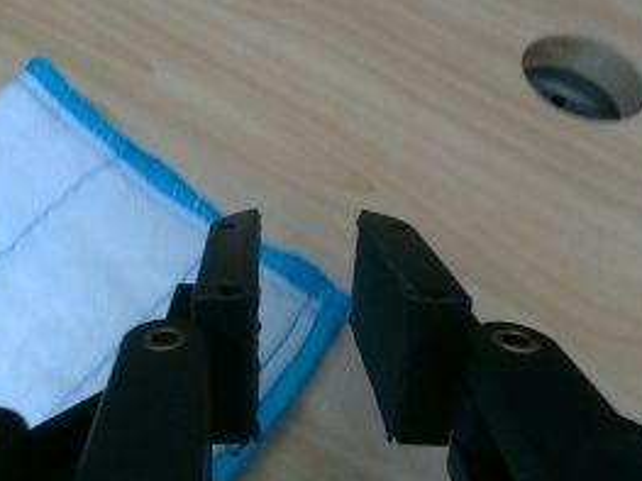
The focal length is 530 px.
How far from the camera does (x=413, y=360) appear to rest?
8.0cm

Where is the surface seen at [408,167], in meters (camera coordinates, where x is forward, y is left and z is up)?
(0.193, -0.031, 0.026)

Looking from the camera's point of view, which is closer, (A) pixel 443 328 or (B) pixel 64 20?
(A) pixel 443 328

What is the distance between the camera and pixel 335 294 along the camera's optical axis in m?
0.160

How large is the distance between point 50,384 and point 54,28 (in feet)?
0.494

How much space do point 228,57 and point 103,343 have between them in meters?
0.126

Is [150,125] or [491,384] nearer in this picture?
[491,384]

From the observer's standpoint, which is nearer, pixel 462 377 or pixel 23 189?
pixel 462 377

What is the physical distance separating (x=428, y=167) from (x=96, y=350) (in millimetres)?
127

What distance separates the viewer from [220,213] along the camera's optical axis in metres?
0.174

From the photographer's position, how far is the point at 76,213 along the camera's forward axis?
0.153 m

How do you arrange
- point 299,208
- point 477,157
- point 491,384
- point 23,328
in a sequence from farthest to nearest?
point 477,157, point 299,208, point 23,328, point 491,384

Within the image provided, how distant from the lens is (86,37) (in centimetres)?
20.5

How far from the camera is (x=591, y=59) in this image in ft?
0.800

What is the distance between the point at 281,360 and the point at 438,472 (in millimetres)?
50

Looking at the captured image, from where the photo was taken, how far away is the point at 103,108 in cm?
18.8

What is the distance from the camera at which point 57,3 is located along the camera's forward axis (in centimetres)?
21.3

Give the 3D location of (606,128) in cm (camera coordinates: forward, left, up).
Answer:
(21.6, -10.8, 4.3)

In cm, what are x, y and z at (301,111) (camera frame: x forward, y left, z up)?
(20.0, 0.8, 4.9)

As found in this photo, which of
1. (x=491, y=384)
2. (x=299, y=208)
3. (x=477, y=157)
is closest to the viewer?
(x=491, y=384)

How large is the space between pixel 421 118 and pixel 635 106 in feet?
0.303

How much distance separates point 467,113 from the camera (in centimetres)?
21.0
